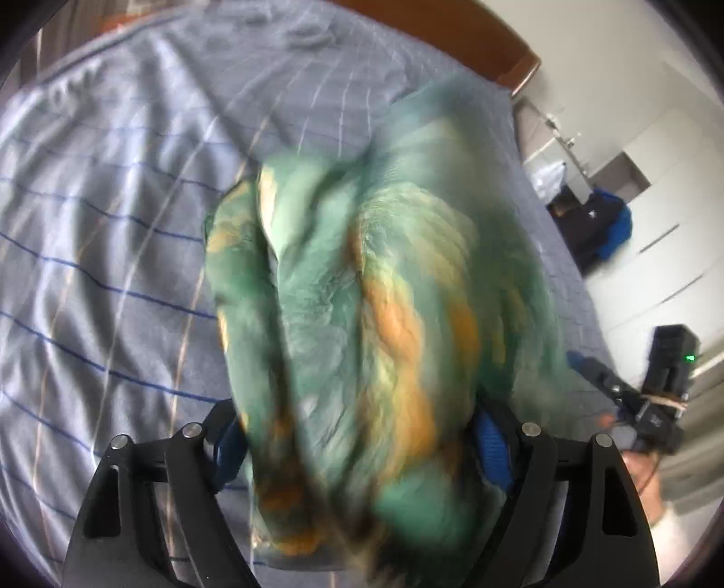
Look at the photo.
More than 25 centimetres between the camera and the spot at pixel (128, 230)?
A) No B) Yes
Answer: A
